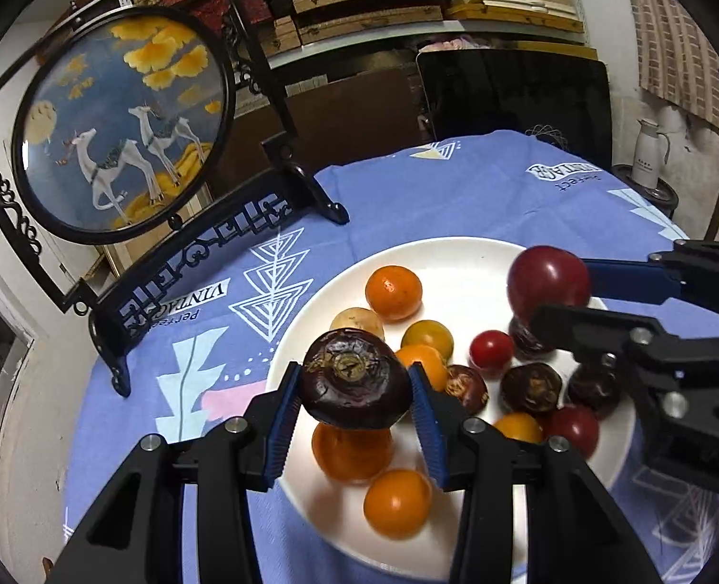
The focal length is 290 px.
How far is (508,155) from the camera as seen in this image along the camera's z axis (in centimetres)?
40.7

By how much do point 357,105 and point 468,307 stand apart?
94.7 cm

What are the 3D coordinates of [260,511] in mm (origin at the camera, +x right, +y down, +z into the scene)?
(-69, 154, 154)

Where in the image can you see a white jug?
(649, 151)

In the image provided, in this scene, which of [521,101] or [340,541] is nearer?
[340,541]

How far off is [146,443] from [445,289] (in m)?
0.23

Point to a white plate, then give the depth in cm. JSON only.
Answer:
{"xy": [459, 266], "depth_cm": 24.7}

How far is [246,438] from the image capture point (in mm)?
70

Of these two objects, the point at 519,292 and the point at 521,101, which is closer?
the point at 519,292

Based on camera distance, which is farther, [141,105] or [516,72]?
[516,72]

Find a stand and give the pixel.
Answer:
[125, 127]

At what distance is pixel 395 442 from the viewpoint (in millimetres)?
168

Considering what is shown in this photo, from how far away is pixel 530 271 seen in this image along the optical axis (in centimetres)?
10.1

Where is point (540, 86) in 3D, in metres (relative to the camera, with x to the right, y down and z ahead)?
(0.705, -0.800, 0.760)

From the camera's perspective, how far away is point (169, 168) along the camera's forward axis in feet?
0.89

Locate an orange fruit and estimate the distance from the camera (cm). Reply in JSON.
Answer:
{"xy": [393, 293], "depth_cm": 21.6}

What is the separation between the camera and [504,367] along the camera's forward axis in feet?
0.56

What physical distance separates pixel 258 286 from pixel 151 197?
7.03 inches

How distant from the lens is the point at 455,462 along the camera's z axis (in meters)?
0.07

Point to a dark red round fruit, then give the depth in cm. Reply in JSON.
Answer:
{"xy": [549, 278], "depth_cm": 9.6}

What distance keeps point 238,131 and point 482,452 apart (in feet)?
3.73

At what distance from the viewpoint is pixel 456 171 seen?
1.339 feet

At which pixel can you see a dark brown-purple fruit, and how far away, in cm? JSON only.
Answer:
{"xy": [356, 380], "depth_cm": 10.3}
